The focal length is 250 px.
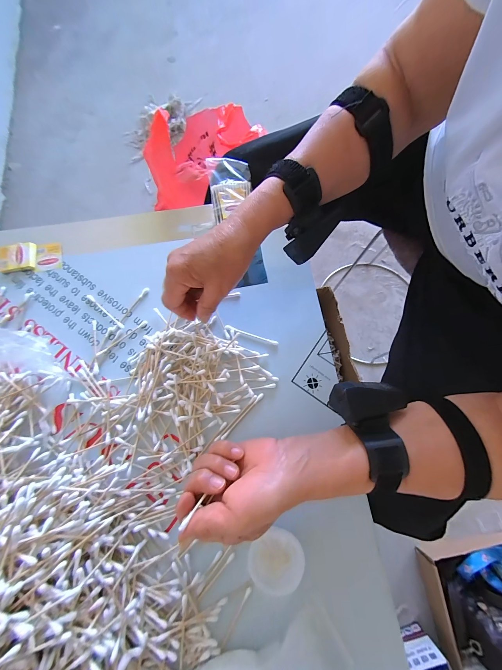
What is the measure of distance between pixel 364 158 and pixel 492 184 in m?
0.12

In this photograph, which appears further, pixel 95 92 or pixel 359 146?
pixel 95 92

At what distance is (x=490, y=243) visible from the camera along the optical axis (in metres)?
0.19

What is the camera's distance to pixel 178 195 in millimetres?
649

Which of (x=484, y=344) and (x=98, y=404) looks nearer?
(x=98, y=404)

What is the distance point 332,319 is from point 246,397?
0.46 meters

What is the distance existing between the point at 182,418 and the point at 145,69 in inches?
62.90

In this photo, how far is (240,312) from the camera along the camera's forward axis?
0.35 m

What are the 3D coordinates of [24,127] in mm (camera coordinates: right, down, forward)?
(-945, -863, 1052)

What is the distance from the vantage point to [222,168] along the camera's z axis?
1.274ft

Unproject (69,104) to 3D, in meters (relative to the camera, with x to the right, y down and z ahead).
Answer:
(-0.763, -0.966, 1.058)

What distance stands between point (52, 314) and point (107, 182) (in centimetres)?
93.1

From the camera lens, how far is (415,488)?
0.23 metres

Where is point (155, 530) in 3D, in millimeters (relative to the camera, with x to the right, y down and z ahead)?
(-104, 210, 272)

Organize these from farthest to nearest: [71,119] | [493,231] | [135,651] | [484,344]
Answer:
[71,119]
[484,344]
[135,651]
[493,231]

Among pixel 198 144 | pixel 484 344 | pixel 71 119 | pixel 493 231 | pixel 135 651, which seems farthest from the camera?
pixel 71 119

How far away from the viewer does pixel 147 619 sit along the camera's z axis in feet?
0.81

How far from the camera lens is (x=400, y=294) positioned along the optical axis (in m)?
0.84

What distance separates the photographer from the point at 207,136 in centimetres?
78.1

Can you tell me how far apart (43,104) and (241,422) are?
154.6 centimetres

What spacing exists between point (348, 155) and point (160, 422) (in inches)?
13.68

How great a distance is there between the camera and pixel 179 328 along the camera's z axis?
0.33m

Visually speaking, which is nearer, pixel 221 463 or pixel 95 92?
pixel 221 463
